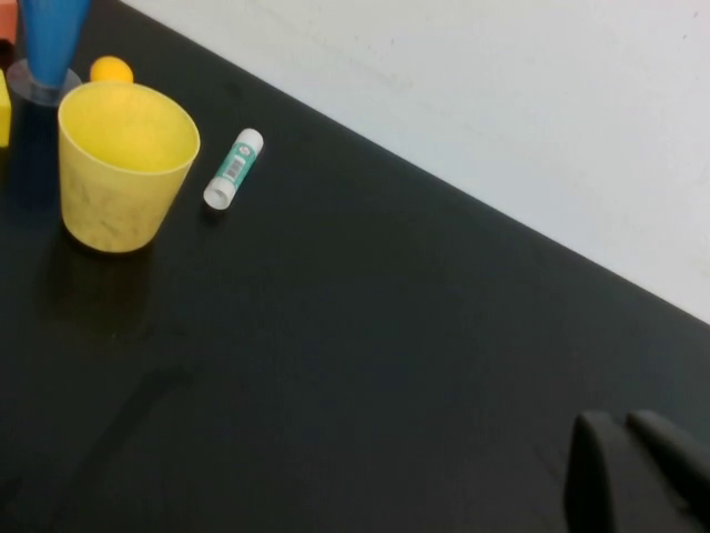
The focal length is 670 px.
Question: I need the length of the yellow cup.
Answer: 4.1 inches.

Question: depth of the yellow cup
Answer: 17.3 inches.

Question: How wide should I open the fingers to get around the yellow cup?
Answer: 2.8 inches.

